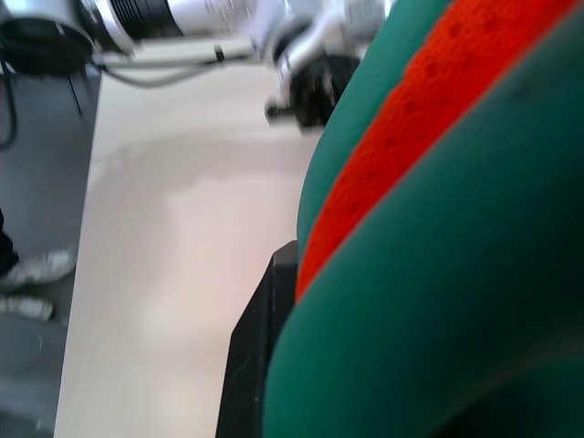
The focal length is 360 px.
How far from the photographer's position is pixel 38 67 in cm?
27.9

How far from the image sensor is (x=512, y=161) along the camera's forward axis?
48 millimetres

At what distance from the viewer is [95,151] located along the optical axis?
1.321ft

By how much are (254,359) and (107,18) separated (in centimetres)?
30.6

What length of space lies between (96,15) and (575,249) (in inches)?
13.09

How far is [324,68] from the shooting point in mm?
253

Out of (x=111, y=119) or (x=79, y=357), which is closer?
(x=79, y=357)

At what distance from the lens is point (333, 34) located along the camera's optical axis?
24.3 cm

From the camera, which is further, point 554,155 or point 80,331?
point 80,331

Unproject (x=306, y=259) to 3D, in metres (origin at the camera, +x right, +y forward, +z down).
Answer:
(0.003, 0.066, 0.007)

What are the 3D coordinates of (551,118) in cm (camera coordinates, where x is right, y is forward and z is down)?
(3.5, 4.7, -1.3)

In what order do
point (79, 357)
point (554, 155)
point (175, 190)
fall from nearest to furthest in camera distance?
1. point (554, 155)
2. point (79, 357)
3. point (175, 190)

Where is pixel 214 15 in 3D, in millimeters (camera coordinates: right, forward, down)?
(-57, 283, -161)

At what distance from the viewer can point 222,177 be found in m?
0.375

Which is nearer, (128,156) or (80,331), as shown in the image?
(80,331)

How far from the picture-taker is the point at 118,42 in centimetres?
28.9

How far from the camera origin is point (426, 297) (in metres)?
0.052

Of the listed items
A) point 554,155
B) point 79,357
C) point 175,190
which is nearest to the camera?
point 554,155

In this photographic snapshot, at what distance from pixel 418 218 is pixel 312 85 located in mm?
229

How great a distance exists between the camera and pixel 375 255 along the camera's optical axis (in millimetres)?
54

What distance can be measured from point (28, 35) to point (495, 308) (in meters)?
0.341

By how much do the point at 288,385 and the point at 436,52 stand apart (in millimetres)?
58

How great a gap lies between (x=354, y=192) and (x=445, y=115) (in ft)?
0.058
